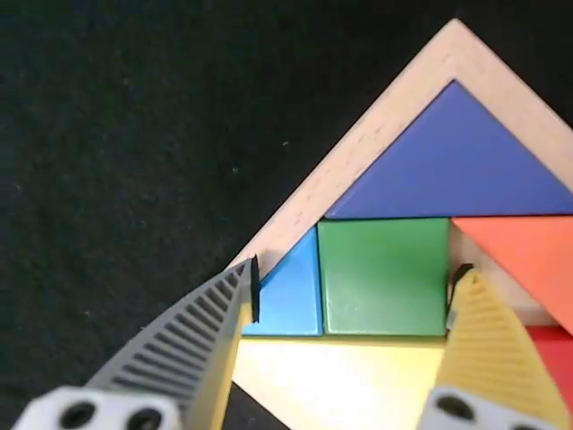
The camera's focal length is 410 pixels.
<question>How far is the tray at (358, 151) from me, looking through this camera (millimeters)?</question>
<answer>112 millimeters</answer>
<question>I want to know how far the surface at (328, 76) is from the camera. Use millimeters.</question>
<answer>110 millimeters</answer>
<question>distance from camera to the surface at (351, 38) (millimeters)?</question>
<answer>107 millimeters</answer>
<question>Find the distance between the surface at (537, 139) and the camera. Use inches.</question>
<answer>4.1 inches</answer>
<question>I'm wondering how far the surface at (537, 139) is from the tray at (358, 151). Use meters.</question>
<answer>0.044 meters</answer>
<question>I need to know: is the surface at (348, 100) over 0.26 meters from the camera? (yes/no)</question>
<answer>No</answer>
